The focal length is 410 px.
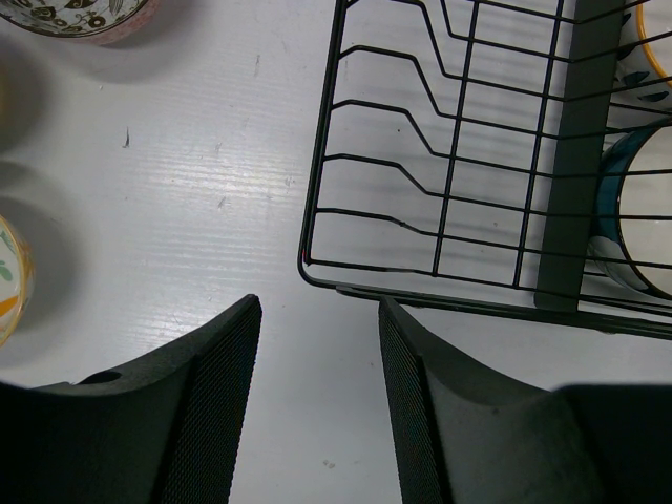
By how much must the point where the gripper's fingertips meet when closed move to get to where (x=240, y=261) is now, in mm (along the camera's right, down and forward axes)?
(-63, -12, 152)

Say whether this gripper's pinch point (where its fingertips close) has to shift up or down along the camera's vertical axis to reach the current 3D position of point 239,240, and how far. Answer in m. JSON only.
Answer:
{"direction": "up", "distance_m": 0.028}

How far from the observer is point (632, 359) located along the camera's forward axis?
329 millimetres

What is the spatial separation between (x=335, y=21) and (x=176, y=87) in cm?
16.4

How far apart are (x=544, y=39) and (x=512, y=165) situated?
0.10 m

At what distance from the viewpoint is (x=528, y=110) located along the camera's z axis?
31.3cm

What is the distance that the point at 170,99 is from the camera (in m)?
0.29

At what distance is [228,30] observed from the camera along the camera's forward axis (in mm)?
292

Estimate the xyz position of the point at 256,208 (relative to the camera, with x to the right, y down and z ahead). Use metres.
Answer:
(-0.057, -0.034, 0.300)

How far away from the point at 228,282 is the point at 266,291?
0.03 meters

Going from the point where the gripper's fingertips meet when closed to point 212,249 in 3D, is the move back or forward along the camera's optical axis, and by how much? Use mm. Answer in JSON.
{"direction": "forward", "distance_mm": 150}

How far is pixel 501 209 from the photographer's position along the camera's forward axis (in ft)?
1.03

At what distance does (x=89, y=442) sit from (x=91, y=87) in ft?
1.01

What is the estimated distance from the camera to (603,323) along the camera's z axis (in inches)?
7.70

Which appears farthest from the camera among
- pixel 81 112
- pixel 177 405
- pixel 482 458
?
pixel 81 112

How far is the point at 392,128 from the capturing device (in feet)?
1.00

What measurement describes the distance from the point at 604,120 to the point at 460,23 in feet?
0.42

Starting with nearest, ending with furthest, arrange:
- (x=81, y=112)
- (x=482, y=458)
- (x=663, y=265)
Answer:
(x=482, y=458) < (x=663, y=265) < (x=81, y=112)

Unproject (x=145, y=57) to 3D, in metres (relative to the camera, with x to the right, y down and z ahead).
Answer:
(-0.134, -0.140, 0.289)

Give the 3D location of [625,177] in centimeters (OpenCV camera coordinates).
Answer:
(16.3, -4.3, 22.8)

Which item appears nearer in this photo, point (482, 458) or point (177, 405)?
point (482, 458)

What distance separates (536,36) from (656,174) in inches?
5.88

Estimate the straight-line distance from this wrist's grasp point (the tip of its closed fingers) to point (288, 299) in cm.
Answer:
16.0

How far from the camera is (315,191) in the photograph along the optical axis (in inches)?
6.88

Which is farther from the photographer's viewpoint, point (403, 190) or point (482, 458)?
point (403, 190)

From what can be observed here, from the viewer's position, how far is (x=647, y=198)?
228mm
